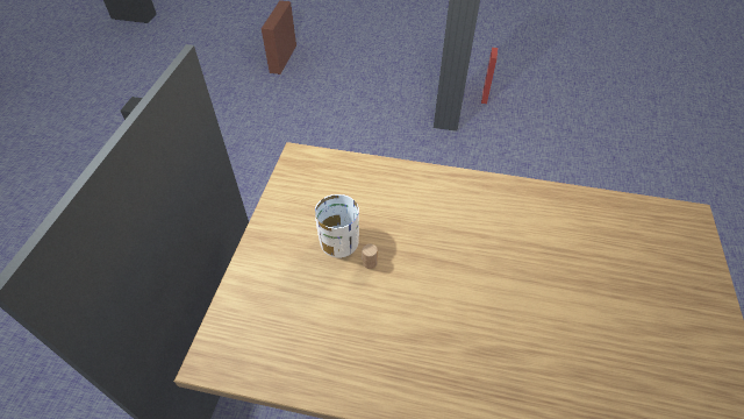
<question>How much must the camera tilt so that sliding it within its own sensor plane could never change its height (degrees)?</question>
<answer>40°.</answer>
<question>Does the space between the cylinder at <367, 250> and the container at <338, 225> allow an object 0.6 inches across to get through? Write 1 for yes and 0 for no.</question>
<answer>1</answer>
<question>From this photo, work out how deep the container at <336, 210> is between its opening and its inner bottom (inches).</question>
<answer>4.2 inches.</answer>
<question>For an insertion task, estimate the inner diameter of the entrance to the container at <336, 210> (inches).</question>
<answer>3.6 inches.</answer>
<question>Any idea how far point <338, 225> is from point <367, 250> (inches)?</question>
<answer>5.2 inches.</answer>
